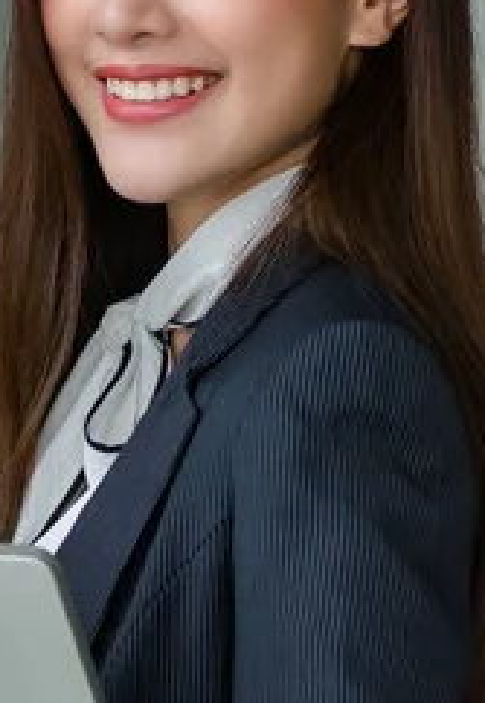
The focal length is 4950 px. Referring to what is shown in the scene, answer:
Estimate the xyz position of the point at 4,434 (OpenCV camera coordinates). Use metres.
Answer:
(-0.16, 0.05, 3.23)

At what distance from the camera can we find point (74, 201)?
3.11m

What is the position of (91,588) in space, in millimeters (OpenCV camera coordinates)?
(-81, 127, 2658)

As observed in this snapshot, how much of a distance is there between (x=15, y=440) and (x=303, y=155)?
17.5 inches

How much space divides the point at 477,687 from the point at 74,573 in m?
0.31

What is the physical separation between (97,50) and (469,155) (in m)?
0.22

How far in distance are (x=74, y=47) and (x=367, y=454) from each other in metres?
0.47

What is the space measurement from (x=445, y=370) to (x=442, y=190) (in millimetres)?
151

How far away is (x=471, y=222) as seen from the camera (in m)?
2.76

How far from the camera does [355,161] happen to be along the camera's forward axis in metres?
2.78

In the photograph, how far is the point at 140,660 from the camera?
2578mm

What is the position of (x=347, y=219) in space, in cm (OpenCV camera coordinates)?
(6, -7, 273)

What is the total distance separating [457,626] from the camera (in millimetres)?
2529

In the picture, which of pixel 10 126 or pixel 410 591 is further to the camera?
pixel 10 126

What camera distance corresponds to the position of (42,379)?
322cm

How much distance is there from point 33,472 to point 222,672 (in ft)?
2.03

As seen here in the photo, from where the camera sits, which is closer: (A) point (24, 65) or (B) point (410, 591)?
(B) point (410, 591)

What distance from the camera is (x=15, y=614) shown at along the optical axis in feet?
8.17

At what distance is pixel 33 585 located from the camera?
2.46m

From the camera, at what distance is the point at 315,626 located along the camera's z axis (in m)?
2.44

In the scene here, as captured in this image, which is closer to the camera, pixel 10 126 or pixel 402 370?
pixel 402 370
